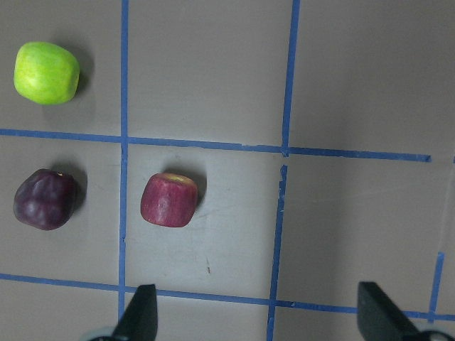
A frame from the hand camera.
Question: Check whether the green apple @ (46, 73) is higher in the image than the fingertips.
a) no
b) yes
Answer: b) yes

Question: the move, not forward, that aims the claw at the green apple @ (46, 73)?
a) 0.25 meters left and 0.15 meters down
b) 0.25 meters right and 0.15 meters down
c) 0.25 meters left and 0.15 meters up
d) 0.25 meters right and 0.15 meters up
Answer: c) 0.25 meters left and 0.15 meters up

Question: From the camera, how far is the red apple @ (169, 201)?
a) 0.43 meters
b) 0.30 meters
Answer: a) 0.43 meters

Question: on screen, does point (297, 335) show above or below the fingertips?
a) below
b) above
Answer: a) below

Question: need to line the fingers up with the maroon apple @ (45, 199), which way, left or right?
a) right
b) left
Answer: b) left

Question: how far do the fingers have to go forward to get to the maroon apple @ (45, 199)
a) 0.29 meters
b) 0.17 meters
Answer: a) 0.29 meters

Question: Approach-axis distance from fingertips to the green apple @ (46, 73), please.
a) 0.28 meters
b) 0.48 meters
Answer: a) 0.28 meters

